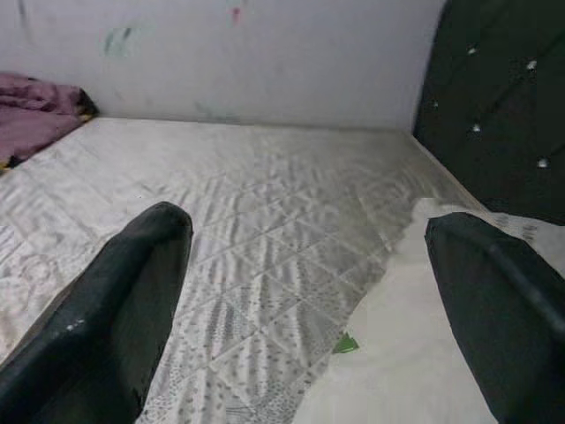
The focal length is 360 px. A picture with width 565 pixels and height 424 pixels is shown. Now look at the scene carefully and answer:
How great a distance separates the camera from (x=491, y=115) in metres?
0.939

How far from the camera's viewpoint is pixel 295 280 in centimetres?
67.5

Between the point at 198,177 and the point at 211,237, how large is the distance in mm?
285

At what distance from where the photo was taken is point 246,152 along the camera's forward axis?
1175 millimetres

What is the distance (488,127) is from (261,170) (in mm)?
629

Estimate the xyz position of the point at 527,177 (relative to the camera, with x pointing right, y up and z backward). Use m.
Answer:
(0.555, 0.073, -0.807)

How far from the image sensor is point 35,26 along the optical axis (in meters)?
1.272

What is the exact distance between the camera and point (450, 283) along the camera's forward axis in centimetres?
9.3

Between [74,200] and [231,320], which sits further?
[74,200]

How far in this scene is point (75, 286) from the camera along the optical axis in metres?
0.061

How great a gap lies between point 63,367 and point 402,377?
1.237ft

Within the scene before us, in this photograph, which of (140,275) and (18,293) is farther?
(18,293)

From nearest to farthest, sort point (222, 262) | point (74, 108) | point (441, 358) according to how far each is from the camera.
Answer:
point (441, 358) < point (222, 262) < point (74, 108)

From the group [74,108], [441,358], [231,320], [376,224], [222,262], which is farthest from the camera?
[74,108]

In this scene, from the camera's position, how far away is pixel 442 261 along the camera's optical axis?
0.097 meters

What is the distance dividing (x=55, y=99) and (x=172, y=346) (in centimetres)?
115.9

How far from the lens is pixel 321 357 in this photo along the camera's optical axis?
21.19 inches

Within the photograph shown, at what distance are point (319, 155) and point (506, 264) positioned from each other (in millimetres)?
1134

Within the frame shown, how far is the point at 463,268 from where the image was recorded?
3.39 inches

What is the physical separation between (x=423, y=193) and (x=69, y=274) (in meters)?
0.875

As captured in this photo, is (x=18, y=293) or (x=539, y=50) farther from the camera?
(x=539, y=50)

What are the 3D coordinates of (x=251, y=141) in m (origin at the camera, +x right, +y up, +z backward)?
(-0.108, 0.239, -1.261)

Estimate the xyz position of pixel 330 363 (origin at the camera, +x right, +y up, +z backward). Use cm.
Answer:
(5.7, -17.8, -41.7)
